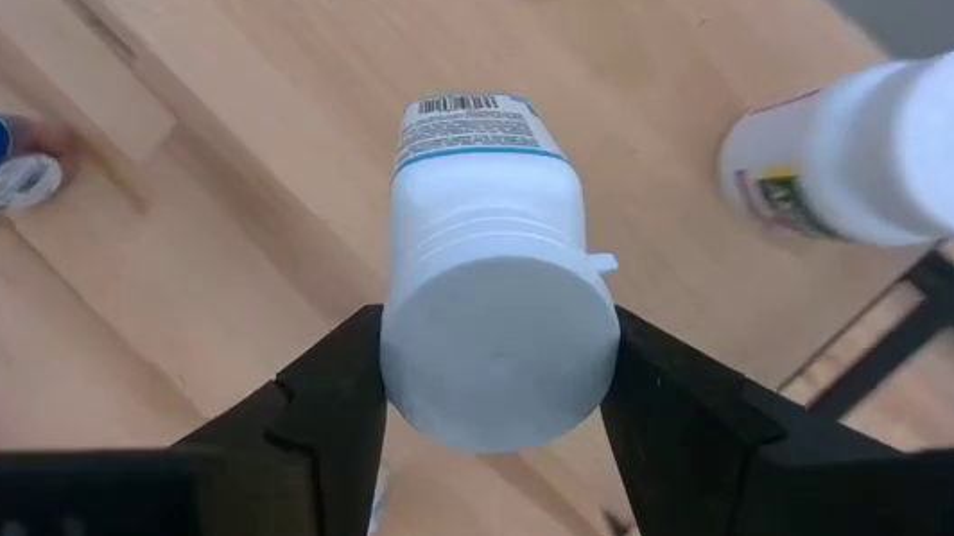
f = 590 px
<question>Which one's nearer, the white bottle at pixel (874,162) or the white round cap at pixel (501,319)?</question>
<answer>The white round cap.</answer>
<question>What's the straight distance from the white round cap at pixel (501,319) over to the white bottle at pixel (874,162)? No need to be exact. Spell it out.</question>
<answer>Four inches.</answer>
